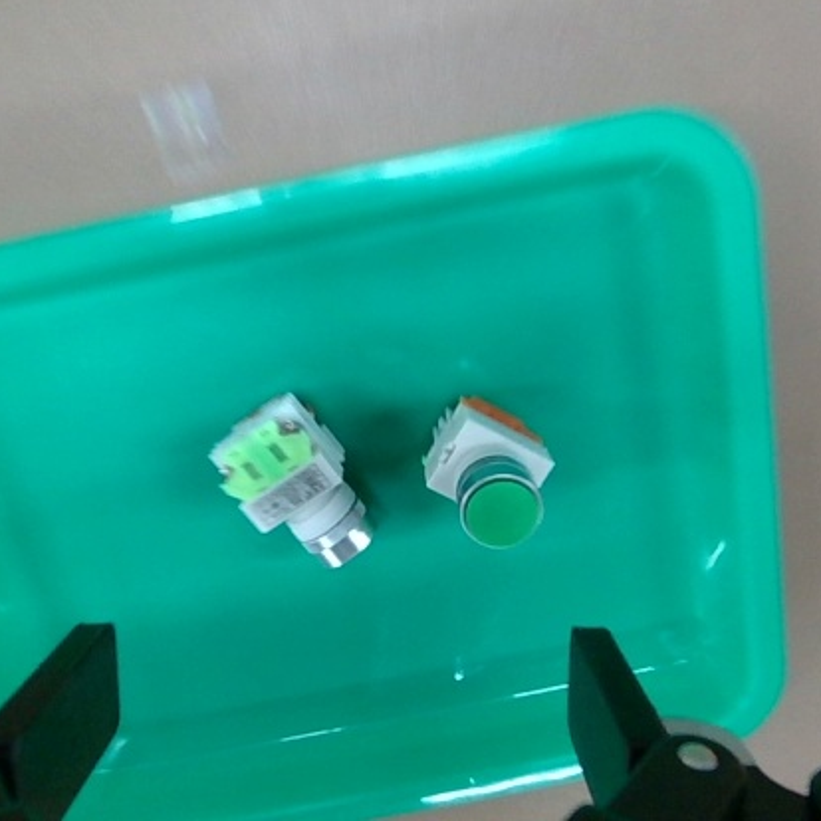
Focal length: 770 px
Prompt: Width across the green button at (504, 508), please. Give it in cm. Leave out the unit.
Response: 2.7

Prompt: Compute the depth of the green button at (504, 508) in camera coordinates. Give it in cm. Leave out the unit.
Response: 26.5

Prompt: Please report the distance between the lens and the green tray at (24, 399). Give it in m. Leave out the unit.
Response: 0.299

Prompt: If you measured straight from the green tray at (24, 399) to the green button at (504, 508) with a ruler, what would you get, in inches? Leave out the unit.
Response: 7.4

